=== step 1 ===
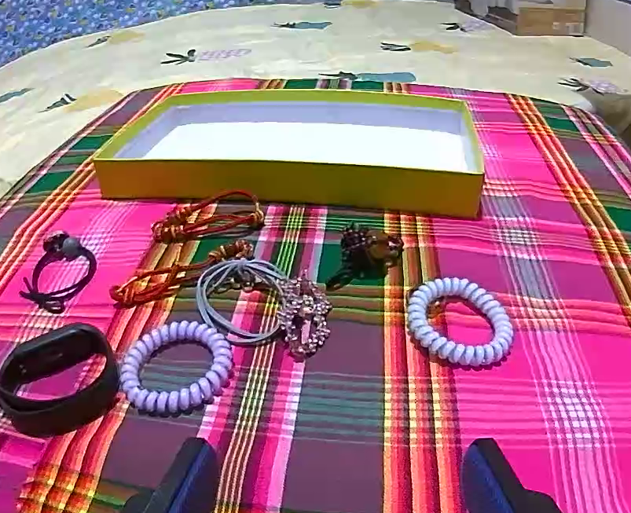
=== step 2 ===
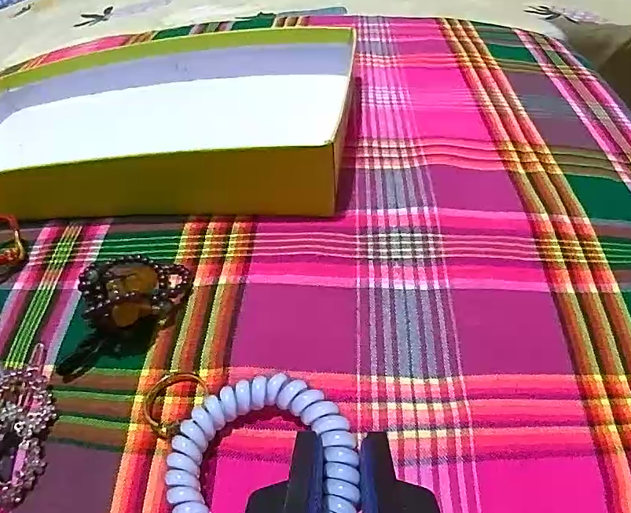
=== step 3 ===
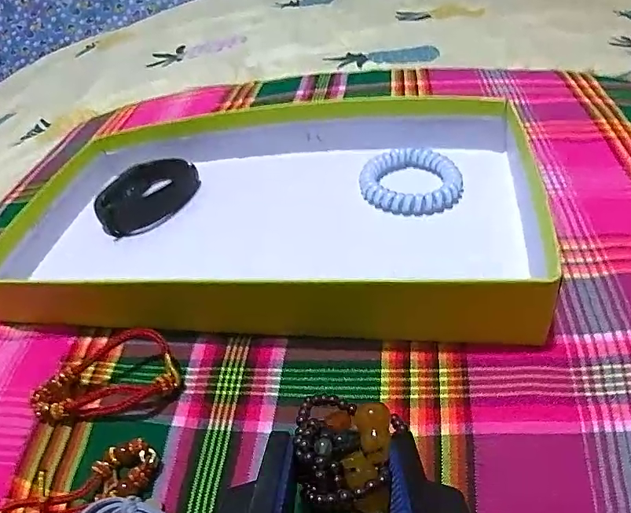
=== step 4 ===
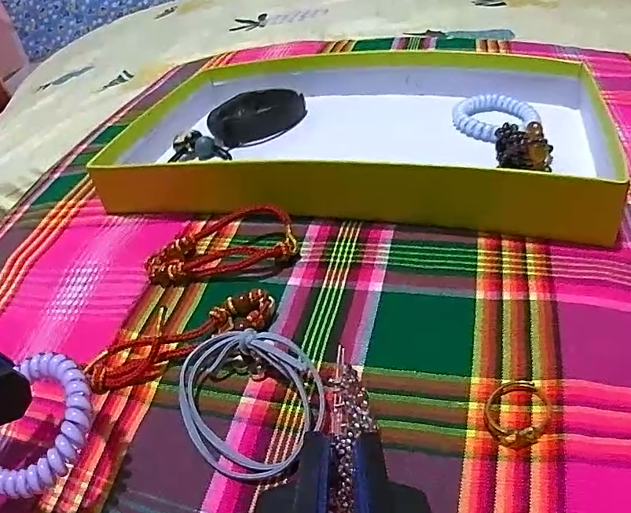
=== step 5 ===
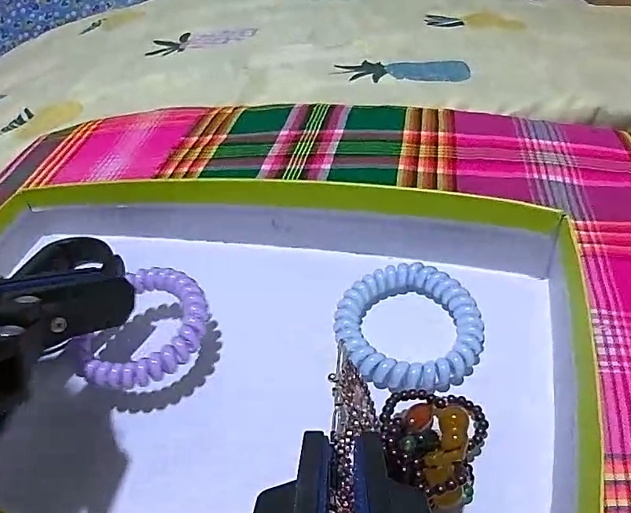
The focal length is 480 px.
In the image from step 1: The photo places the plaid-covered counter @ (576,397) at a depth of 19.0 cm.
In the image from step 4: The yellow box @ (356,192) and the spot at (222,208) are 7.2 cm apart.
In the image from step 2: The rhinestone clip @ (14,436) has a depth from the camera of 12.5 cm.
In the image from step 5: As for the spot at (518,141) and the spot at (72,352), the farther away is the spot at (518,141).
